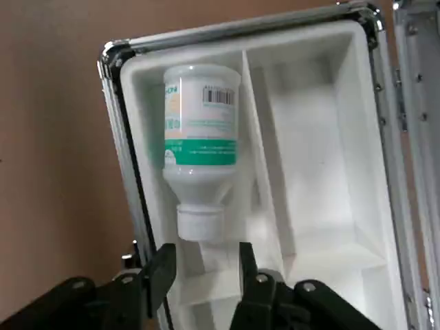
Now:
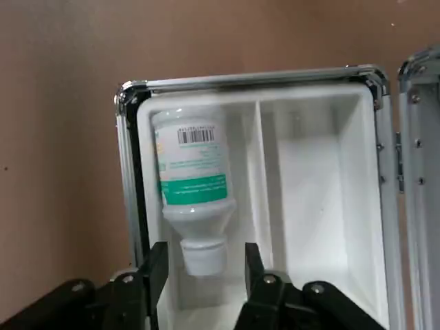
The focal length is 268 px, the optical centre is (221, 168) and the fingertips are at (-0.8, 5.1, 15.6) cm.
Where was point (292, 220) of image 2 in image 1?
[293, 178]
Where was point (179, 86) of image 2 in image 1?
[161, 42]
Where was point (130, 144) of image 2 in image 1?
[119, 110]
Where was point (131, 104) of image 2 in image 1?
[116, 66]
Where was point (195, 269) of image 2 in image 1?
[196, 234]
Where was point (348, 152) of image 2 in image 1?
[345, 98]
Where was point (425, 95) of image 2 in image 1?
[423, 25]
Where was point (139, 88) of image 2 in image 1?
[122, 48]
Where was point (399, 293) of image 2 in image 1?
[409, 237]
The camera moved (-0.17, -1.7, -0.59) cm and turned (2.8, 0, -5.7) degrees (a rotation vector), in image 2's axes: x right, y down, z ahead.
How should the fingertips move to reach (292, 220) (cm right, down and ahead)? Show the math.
Match in image 1: (293, 178)
Lens distortion: small
Corrected for the turn = (293, 178) rotated by (-2.8, 0, 5.7) degrees = (291, 198)
Shift in y = 198 - 220 = -22 px
Pixels from centre = 198 - 168 = 30 px
Depth = (focal length * move down - pixels from centre * move ahead) / shift = (268 * (-1.7) - 30 * (-0.59)) / (-22) = (-455.6 - (-17.7)) / (-22) = -437.9 / (-22) = 19.9 cm
Right of the camera = (x - centre x) * depth / focal length = (292 - 221) * 19.9 / 268 = 5.3 cm
Down from the camera = (y - centre y) * depth / focal length = (220 - 168) * 19.9 / 268 = 3.9 cm
From the fingertips = (right, down, depth) - fingertips = (5.3, 3.9, 19.9) - (-0.8, 5.1, 15.6) = (6.1, -1.2, 4.3) cm
Between the fingers? no
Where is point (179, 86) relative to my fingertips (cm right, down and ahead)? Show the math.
Match in image 1: (161, 42)
Lens distortion: small
Corrected for the turn = (161, 42) rotated by (-2.8, 0, 5.7) degrees = (174, 52)
Shift in y = 52 - 86 = -34 px
Pixels from centre = 52 - 168 = -116 px
Depth = (focal length * move down - pixels from centre * move ahead) / shift = (268 * (-1.7) - (-116) * (-0.59)) / (-34) = (-455.6 - 68.44) / (-34) = -524.04 / (-34) = 15.4 cm
Right of the camera = (x - centre x) * depth / focal length = (179 - 221) * 15.4 / 268 = -2.4 cm
Down from the camera = (y - centre y) * depth / focal length = (86 - 168) * 15.4 / 268 = -4.7 cm
From the fingertips = (right, down, depth) - fingertips = (-2.4, -4.7, 15.4) - (-0.8, 5.1, 15.6) = (-1.6, -9.8, -0.2) cm
Between the fingers? no
